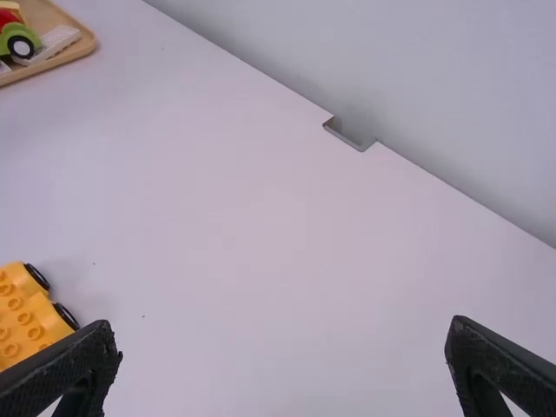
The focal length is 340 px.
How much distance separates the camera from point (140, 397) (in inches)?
9.42

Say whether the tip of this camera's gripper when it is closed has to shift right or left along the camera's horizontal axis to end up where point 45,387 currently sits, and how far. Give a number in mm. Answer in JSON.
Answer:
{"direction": "left", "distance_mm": 48}

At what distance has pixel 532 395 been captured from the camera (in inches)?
2.50

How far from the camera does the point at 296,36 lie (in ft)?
1.450

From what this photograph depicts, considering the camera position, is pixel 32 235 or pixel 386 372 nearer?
pixel 386 372

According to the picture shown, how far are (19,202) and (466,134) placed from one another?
459 mm

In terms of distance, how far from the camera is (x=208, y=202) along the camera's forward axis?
0.344m

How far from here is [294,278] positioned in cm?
30.0

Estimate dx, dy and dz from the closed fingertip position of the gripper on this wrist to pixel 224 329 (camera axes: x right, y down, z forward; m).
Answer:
(-0.044, 0.058, 0.176)

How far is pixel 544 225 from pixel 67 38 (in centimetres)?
64.9

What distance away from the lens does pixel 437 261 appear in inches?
12.55

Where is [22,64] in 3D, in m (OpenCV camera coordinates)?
(-0.341, -0.196, 0.447)

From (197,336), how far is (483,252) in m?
0.276

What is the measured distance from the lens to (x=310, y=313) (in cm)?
28.2

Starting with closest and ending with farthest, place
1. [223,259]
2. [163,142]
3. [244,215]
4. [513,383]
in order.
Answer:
[513,383], [223,259], [244,215], [163,142]

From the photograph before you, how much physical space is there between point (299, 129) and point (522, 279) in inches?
11.03

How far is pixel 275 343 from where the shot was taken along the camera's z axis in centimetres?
26.6

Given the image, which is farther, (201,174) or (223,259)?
(201,174)

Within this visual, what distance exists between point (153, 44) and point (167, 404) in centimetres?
49.1

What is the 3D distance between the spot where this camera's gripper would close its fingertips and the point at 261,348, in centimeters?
18.4

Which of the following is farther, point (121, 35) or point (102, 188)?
point (121, 35)

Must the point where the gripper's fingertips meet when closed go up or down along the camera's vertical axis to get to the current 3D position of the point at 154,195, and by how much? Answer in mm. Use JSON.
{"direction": "up", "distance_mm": 53}

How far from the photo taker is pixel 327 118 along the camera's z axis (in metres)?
0.434

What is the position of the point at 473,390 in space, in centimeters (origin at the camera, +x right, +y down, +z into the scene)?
(4.7, 4.3, 8.2)

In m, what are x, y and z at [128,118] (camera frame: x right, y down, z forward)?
(-0.183, -0.114, 0.411)

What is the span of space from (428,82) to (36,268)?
41.6 centimetres

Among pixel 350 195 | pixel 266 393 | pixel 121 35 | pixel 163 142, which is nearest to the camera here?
pixel 266 393
